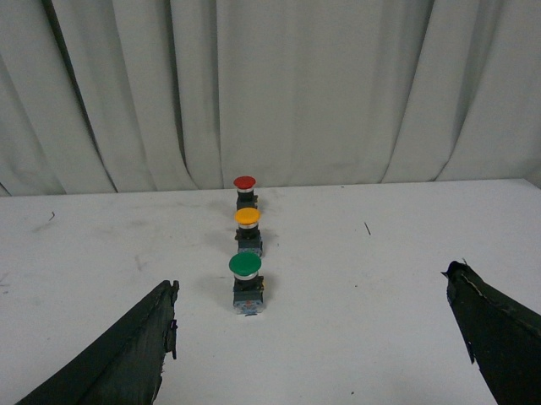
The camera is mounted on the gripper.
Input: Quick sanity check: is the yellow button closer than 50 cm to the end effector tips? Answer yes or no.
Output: Yes.
